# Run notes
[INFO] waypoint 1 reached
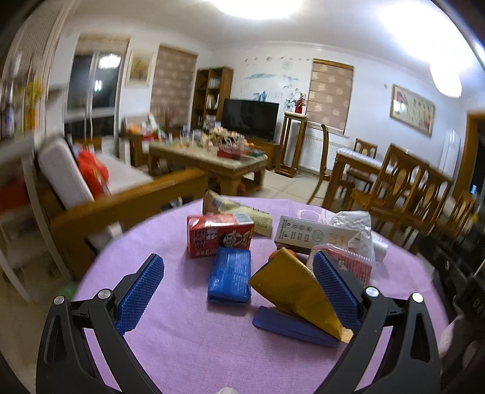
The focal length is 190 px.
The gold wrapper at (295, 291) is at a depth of 18.2 cm.
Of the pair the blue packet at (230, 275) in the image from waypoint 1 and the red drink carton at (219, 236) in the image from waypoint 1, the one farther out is the red drink carton.
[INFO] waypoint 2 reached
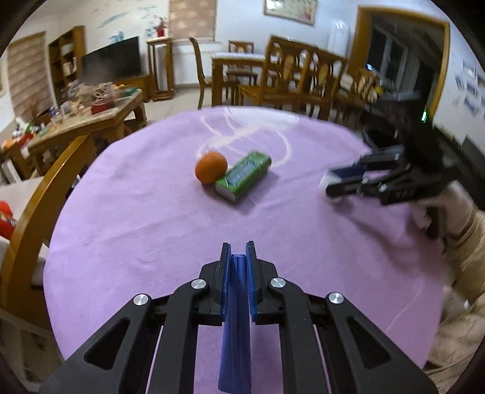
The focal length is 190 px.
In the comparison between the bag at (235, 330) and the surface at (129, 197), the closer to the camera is the bag at (235, 330).
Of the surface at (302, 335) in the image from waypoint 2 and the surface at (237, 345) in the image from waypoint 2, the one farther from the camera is the surface at (237, 345) in the image from waypoint 2.
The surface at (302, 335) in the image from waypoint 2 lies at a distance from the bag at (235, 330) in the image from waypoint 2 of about 4.3 cm.
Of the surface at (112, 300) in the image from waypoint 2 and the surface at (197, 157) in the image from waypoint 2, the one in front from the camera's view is the surface at (112, 300) in the image from waypoint 2.
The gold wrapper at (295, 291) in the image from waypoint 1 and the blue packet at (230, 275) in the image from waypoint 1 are 8.2 cm apart.
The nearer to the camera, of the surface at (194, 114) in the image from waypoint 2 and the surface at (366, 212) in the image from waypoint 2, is the surface at (366, 212) in the image from waypoint 2.
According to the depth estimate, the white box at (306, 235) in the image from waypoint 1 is 25.0 cm from the camera.
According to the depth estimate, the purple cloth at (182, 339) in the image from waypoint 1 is 15.1 cm from the camera.
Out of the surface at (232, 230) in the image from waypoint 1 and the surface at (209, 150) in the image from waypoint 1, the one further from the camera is the surface at (209, 150) in the image from waypoint 1.
